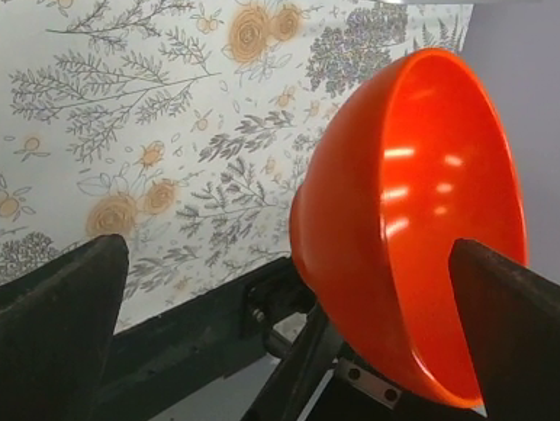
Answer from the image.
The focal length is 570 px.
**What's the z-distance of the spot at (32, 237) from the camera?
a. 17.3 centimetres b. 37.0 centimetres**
b.

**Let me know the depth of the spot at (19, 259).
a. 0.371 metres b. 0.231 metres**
a.

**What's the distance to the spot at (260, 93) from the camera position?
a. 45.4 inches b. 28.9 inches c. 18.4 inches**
c.

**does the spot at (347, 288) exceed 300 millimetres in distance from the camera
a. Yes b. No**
b.

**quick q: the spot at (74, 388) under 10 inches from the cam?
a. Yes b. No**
a.

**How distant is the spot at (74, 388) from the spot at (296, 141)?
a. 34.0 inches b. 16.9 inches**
b.

